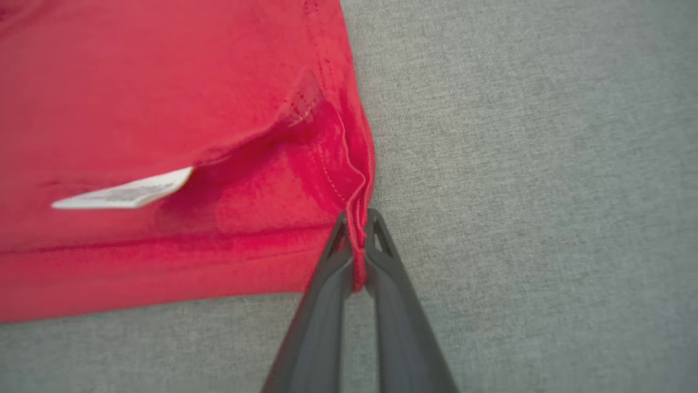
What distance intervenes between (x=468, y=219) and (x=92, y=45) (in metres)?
0.246

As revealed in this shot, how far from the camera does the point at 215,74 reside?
0.152 m

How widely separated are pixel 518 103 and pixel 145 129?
0.197 metres

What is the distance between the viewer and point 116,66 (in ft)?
0.520

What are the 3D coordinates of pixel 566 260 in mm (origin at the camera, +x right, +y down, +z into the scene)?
(92, 27, 111)

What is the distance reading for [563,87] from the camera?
0.130m

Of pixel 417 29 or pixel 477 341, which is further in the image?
pixel 417 29

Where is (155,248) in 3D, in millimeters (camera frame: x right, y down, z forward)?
(-93, 25, 128)

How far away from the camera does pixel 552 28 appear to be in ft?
0.463

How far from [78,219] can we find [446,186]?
0.603 ft

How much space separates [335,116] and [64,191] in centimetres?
15.4

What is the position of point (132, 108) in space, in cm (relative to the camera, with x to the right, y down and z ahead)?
(-12.5, -5.0, 15.2)

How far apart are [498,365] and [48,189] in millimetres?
241

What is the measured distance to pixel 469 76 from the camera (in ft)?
0.443

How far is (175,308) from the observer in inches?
4.62

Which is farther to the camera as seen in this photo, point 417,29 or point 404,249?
point 417,29

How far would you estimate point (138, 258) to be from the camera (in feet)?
0.418

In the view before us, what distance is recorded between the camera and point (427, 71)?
0.137 m

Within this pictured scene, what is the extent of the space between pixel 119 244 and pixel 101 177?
0.043 meters

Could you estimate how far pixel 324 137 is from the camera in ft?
0.441

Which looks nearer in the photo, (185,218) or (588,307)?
(588,307)
